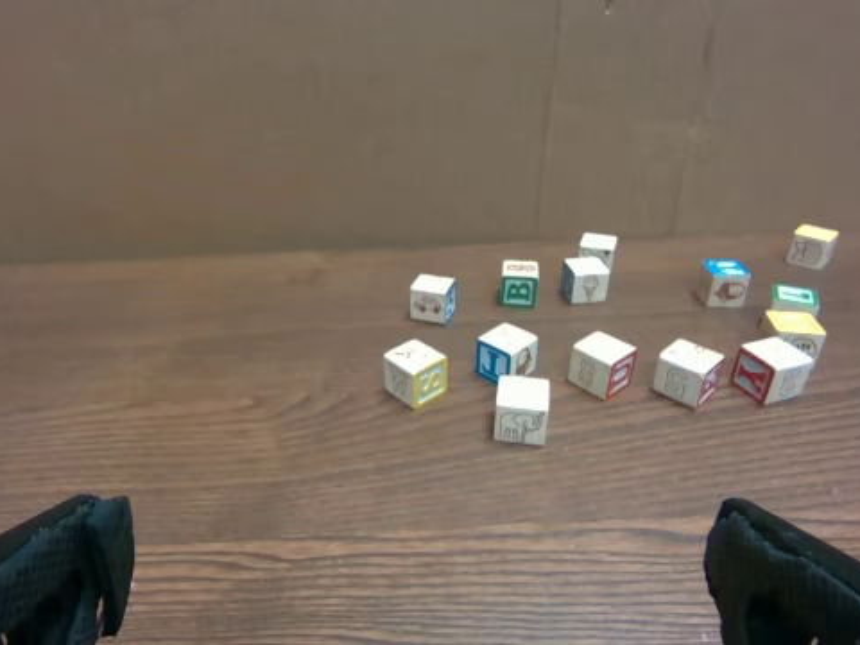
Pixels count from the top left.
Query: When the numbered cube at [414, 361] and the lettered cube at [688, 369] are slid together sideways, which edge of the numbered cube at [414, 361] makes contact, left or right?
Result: right
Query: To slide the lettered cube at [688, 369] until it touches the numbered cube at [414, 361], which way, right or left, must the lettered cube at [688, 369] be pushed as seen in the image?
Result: left
